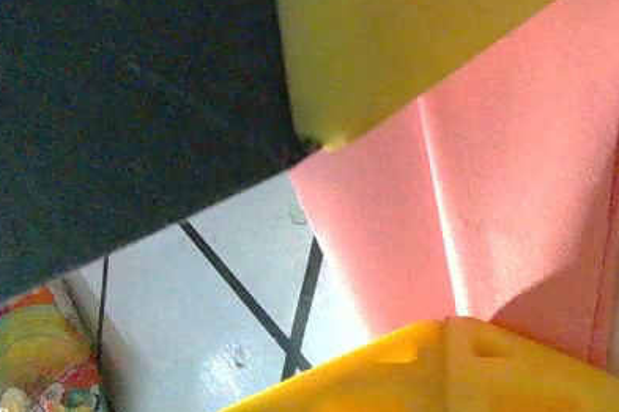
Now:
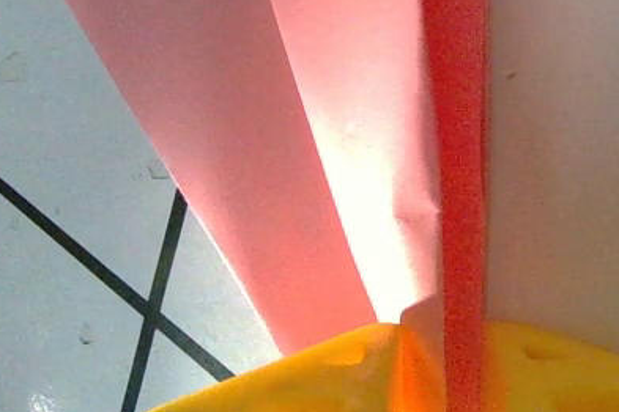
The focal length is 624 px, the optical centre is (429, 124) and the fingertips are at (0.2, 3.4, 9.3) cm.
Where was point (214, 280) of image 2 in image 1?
[345, 323]
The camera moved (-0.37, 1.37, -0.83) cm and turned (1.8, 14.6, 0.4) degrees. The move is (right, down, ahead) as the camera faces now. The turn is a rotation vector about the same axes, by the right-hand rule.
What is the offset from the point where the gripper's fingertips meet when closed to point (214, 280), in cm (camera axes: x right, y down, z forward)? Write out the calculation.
Match in image 1: (345, 323)
Lens distortion: small
Without the rotation = (345, 323) rotated by (-1.8, -14.6, -0.4) degrees = (173, 361)
Disparity in y = 361 - 280 = 81 px
Pixels from centre = 361 - 124 = 237 px
Depth = (focal length · move down - pixels from centre · move ahead) / disparity = (624 · 1.37 - 237 · (-0.83)) / 81 = (854.88 - (-196.71)) / 81 = 1051.59 / 81 = 13.0 cm
Right of the camera = (x - centre x) · depth / focal length = (214 - 429) · 13.0 / 624 = -4.5 cm
Down from the camera = (y - centre y) · depth / focal length = (280 - 124) · 13.0 / 624 = 3.2 cm
From the fingertips = (right, down, depth) - fingertips = (-4.5, 3.2, 13.0) - (0.2, 3.4, 9.3) = (-4.7, -0.2, 3.7) cm
Between the fingers? no
